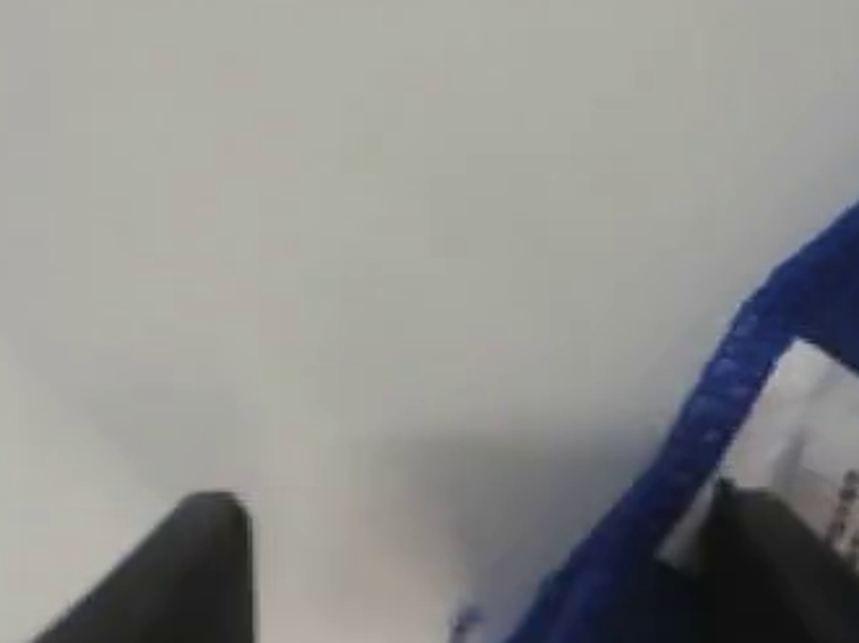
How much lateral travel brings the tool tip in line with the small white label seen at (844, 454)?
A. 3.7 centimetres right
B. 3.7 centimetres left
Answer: A.
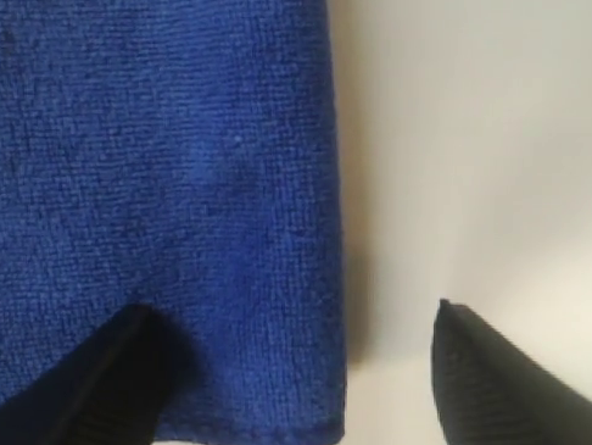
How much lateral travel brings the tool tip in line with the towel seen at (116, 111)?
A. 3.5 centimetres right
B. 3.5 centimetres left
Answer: B.
